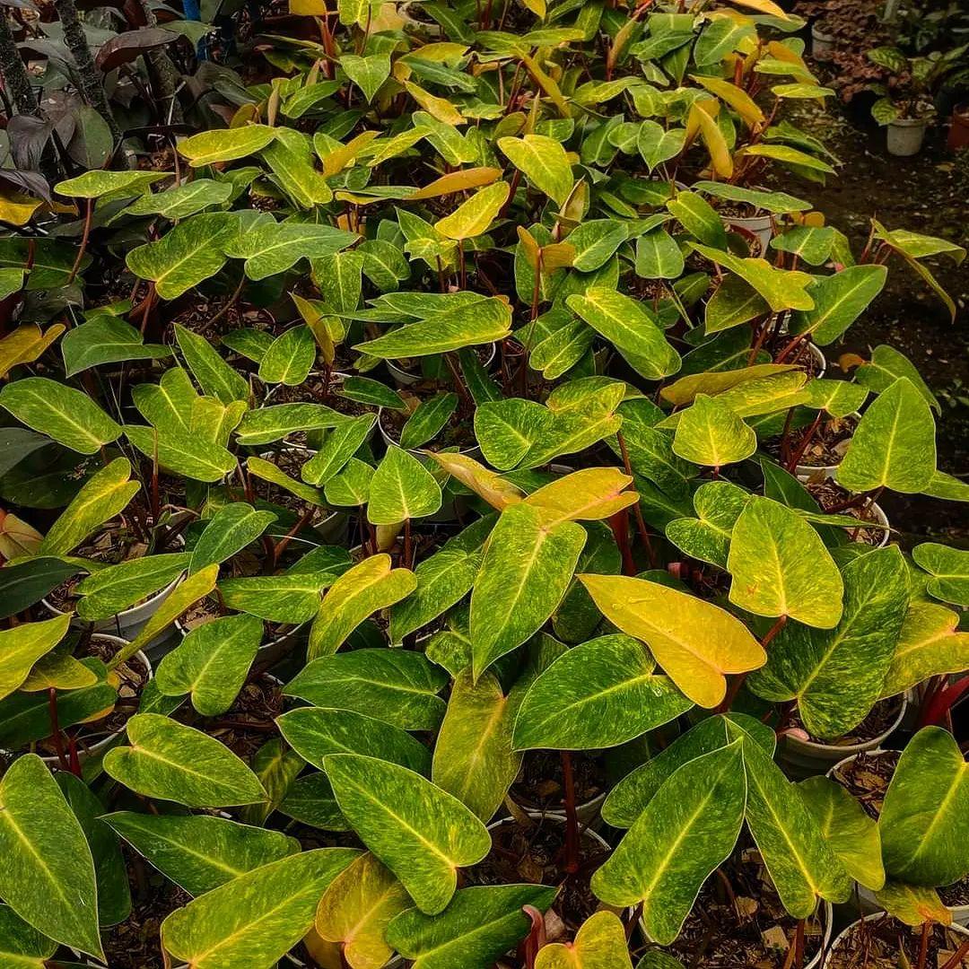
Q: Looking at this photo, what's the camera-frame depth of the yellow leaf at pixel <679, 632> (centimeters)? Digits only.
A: 110
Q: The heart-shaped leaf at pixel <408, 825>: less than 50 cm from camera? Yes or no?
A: no
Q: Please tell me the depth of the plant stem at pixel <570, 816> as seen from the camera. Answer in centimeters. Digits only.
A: 118
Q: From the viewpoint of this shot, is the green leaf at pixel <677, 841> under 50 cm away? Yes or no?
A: no
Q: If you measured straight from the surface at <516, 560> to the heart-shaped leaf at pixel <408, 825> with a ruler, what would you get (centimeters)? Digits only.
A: 25
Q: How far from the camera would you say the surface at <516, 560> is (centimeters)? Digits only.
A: 116
